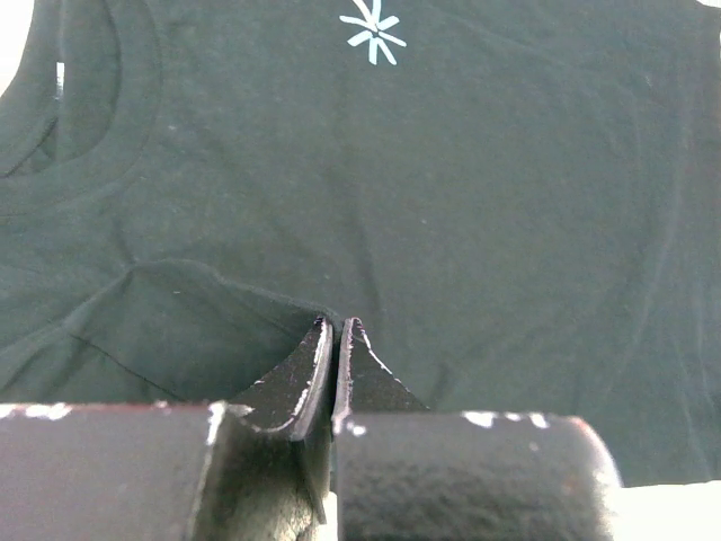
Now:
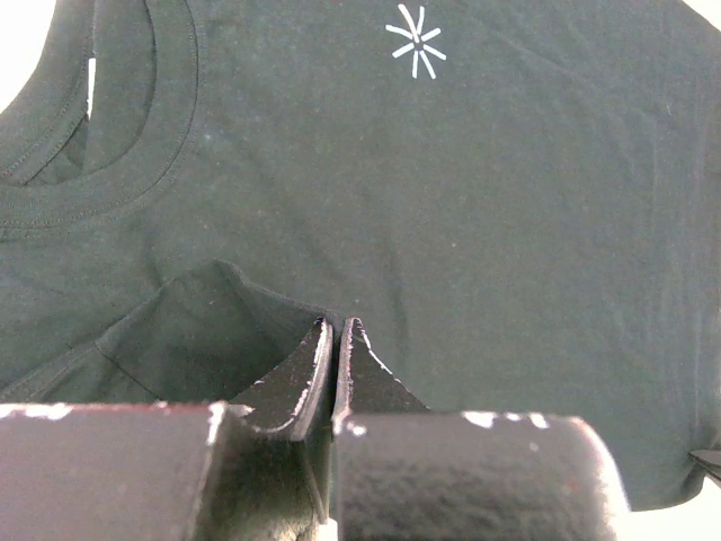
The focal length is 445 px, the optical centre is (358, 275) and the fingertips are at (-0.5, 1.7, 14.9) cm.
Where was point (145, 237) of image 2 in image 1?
[116, 219]
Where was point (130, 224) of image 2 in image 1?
[101, 208]
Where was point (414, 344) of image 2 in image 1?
[387, 318]
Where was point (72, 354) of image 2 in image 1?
[43, 332]
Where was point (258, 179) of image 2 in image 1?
[222, 164]
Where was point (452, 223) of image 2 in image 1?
[421, 200]
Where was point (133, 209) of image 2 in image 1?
[104, 194]
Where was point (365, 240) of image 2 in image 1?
[332, 218]
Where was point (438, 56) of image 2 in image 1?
[397, 43]
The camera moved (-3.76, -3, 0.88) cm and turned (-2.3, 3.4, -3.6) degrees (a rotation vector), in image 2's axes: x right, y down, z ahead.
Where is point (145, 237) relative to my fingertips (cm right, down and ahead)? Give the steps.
In image 1: (116, 219)
Lens distortion: small
With the camera's turn undone = (116, 219) rotated by (2.3, -3.4, 3.6) degrees = (84, 182)
Disparity in x = 84 - 145 = -61 px
Pixels from centre = 84 - 358 = -274 px
Depth = (focal length * move right - pixels from centre * move ahead) / disparity = (445 * (-3.76) - (-274) * 0.88) / (-61) = (-1673.2 - (-241.12)) / (-61) = -1432.08 / (-61) = 23.5 cm
Right of the camera = (x - centre x) * depth / focal length = (145 - 358) * 23.5 / 445 = -11.2 cm
Down from the camera = (y - centre y) * depth / focal length = (237 - 275) * 23.5 / 445 = -2.0 cm
Offset = (right, down, depth) - fingertips = (-11.2, -2.0, 23.5) - (-0.5, 1.7, 14.9) = (-10.7, -3.7, 8.6) cm
Is that point where the fingertips would close? no
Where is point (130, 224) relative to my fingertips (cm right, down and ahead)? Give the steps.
In image 1: (101, 208)
Lens distortion: small
With the camera's turn undone = (101, 208) rotated by (2.3, -3.4, 3.6) degrees = (68, 169)
Disparity in x = 68 - 130 = -62 px
Pixels from centre = 68 - 358 = -290 px
Depth = (focal length * move right - pixels from centre * move ahead) / disparity = (445 * (-3.76) - (-290) * 0.88) / (-62) = (-1673.2 - (-255.2)) / (-62) = -1418 / (-62) = 22.9 cm
Right of the camera ≈ -11.9 cm
Down from the camera ≈ -2.6 cm
Offset = (right, down, depth) - fingertips = (-11.9, -2.6, 22.9) - (-0.5, 1.7, 14.9) = (-11.4, -4.3, 8.0) cm
Is that point where the fingertips would close? no
